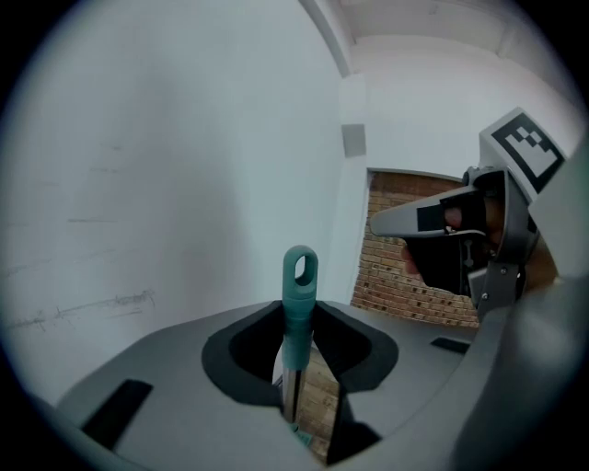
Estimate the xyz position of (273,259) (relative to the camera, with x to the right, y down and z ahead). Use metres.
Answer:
(-0.062, 0.074, 0.387)

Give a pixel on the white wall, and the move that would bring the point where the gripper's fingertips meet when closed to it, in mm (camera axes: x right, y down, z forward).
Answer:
(183, 138), offset (-172, -194, 37)

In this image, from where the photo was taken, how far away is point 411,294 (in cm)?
82.0

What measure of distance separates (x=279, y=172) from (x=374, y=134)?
0.845 meters

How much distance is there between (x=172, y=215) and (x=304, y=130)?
0.450m

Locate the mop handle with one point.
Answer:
(301, 275)

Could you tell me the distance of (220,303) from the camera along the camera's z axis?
25.1 cm

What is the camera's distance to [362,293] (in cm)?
102.2

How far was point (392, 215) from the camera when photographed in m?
0.099

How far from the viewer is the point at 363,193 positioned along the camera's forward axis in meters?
0.806

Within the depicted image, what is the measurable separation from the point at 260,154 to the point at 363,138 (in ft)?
2.453

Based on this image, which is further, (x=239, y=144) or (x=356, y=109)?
(x=356, y=109)

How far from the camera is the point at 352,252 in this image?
2.824 ft

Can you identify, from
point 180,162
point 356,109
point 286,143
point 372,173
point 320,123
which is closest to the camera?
point 180,162

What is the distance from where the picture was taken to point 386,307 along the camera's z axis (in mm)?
922

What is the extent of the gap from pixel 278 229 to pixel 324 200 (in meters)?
0.351

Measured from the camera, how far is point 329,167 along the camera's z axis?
0.639m

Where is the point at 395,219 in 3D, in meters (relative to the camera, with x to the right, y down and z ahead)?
(0.080, -0.012, 0.097)

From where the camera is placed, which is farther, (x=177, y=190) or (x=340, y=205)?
(x=340, y=205)
